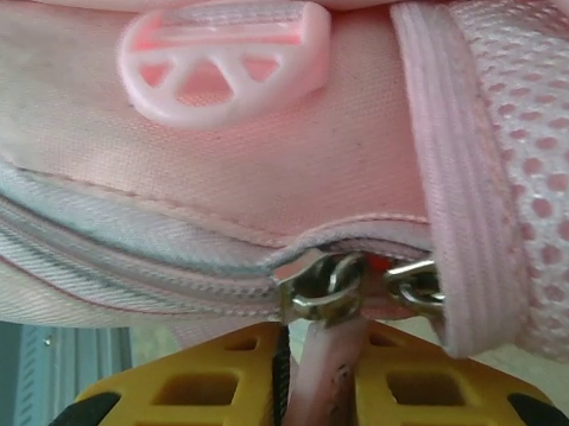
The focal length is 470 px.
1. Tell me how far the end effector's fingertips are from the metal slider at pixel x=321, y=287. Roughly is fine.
3 cm
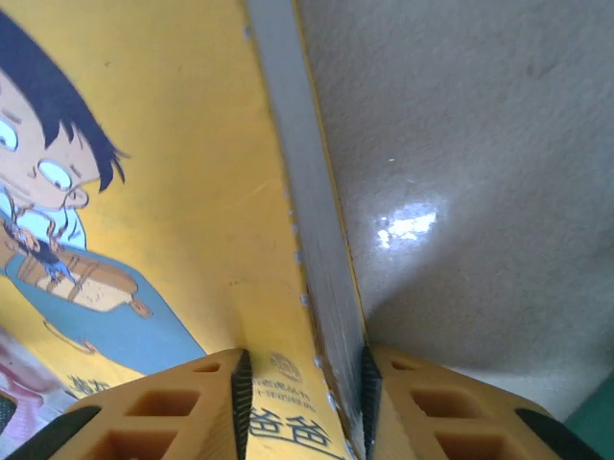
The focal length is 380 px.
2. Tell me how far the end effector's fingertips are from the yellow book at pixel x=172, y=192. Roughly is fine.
6 cm
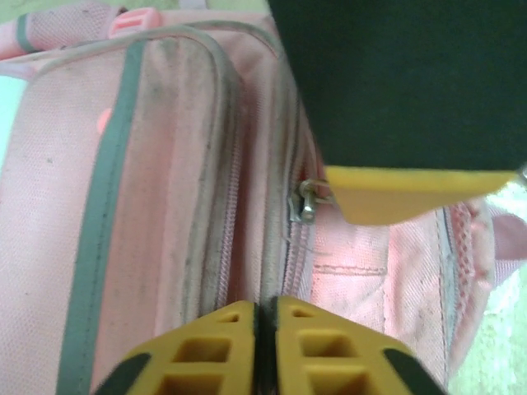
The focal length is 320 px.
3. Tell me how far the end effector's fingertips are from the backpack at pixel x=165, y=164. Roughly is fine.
6 cm
